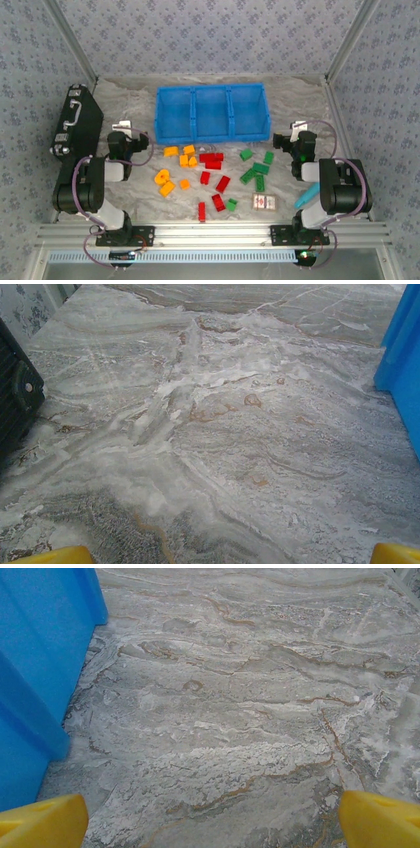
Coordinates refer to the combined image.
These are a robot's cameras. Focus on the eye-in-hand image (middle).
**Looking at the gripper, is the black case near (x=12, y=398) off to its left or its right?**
Left

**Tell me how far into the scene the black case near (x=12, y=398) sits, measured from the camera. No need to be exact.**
18cm

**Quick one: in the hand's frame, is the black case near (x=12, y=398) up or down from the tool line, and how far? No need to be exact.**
Up 3cm

